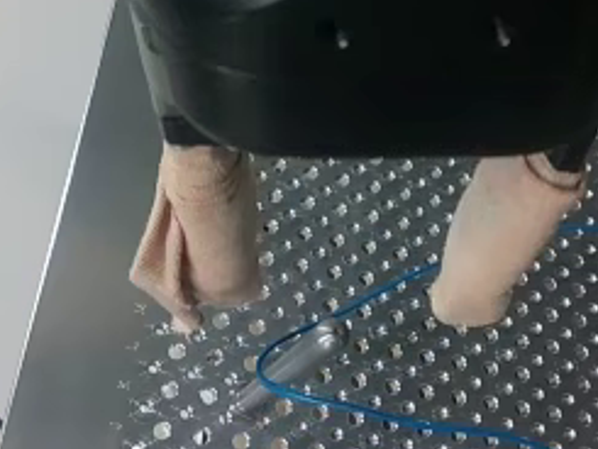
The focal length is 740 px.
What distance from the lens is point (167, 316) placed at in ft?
1.285

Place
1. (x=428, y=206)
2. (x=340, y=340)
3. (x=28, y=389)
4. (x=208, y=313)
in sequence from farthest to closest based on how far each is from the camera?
1. (x=428, y=206)
2. (x=208, y=313)
3. (x=28, y=389)
4. (x=340, y=340)

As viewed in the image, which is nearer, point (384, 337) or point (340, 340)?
point (340, 340)

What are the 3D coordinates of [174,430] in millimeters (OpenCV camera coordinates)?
(-62, 103, 372)

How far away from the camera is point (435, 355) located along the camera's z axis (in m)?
0.423

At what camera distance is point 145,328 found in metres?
0.387

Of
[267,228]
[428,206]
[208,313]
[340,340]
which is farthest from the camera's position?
[428,206]

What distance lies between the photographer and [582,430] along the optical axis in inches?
16.93

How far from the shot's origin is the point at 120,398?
371 millimetres

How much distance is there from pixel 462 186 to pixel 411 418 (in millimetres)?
154

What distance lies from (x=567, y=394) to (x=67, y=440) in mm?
281

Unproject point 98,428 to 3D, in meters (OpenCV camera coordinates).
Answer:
(-0.097, 0.099, 0.363)

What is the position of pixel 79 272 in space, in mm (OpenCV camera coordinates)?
(-114, 25, 389)

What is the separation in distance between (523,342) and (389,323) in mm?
88

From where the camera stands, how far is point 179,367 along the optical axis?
38.4 centimetres

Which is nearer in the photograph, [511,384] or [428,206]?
[511,384]

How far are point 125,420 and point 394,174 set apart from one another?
0.215 m

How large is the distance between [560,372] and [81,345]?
10.79 inches

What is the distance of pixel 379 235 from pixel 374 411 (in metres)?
0.105

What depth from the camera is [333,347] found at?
0.251 m

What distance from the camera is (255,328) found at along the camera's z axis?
40.4cm

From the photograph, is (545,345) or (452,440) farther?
(545,345)

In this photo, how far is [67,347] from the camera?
373mm
